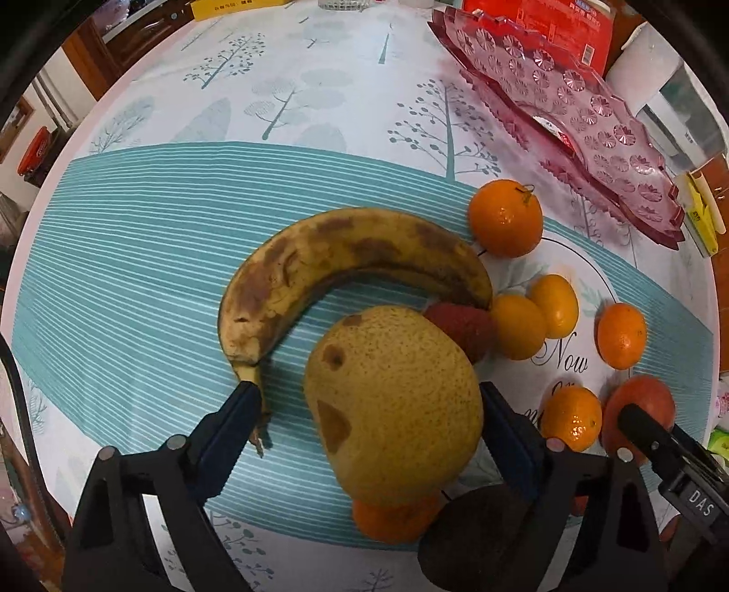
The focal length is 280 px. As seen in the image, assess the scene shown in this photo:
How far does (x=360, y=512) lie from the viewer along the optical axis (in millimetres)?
97

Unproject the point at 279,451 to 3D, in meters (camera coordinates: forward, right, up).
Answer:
(0.125, -0.042, -0.073)

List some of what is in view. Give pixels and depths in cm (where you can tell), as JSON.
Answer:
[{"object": "spotted banana", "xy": [337, 259], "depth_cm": 11.8}, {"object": "red lychee", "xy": [460, 326], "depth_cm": 11.3}, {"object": "dark avocado", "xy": [474, 537], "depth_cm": 8.2}, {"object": "speckled yellow pear", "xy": [391, 405], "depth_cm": 7.3}, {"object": "red package", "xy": [546, 22]}]

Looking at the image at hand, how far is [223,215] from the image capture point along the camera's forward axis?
0.146 m

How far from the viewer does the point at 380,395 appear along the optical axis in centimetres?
7.4

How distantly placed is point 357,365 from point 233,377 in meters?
0.085

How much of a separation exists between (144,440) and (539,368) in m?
0.245

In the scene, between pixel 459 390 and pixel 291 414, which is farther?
pixel 291 414

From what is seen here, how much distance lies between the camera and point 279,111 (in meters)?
0.165

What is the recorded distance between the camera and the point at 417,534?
94 millimetres

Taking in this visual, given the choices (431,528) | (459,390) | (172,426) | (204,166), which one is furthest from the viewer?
(204,166)

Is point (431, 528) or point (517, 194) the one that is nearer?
point (431, 528)

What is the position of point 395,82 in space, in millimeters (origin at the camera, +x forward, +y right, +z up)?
(180, 28, 193)

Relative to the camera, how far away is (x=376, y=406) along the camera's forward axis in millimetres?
73

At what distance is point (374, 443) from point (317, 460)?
0.236 ft

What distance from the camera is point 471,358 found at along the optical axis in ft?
0.377

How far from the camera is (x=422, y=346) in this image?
8.1cm

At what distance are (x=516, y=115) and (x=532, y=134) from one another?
1.2cm
